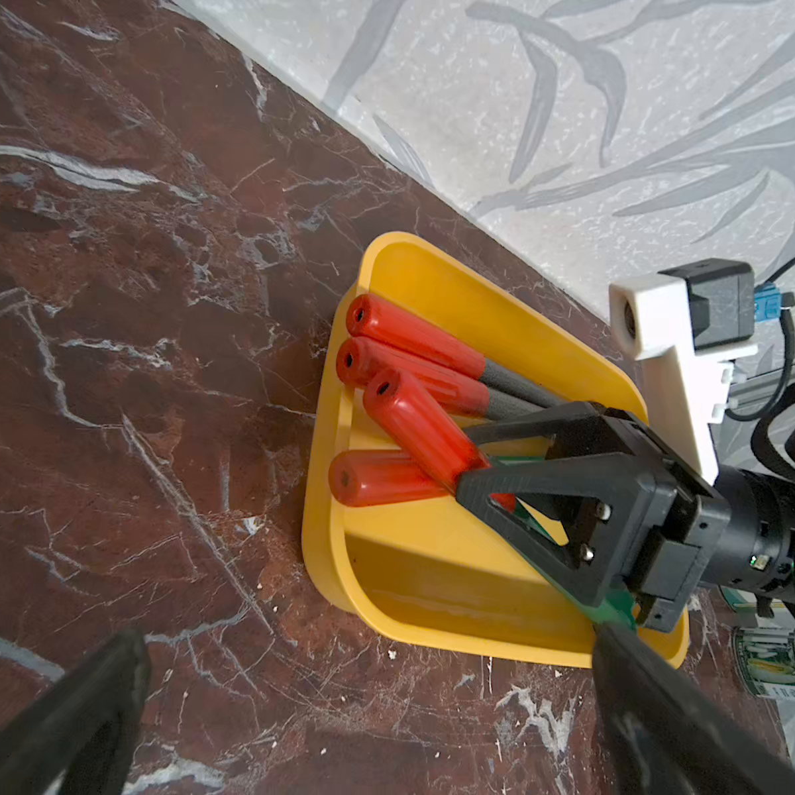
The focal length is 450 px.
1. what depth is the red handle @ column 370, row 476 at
20.9 cm.
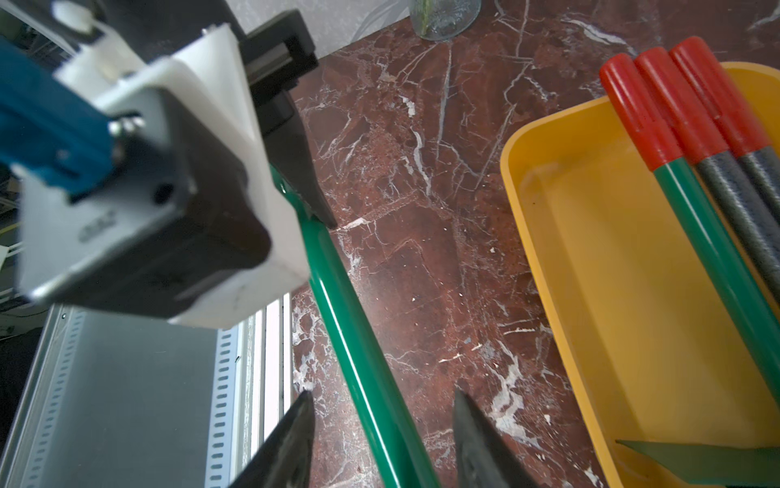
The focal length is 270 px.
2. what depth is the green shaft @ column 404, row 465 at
11.4 cm.
